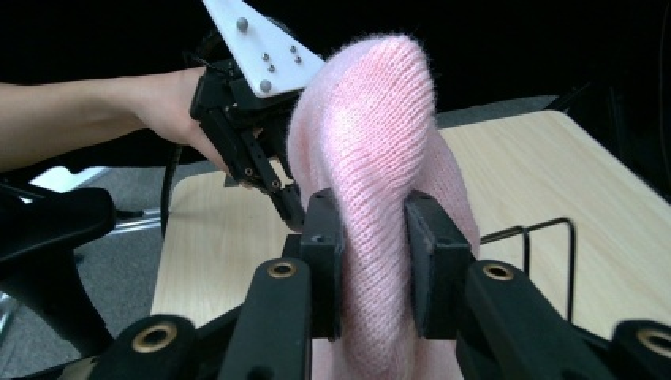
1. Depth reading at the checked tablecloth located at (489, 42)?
can't see any checked tablecloth
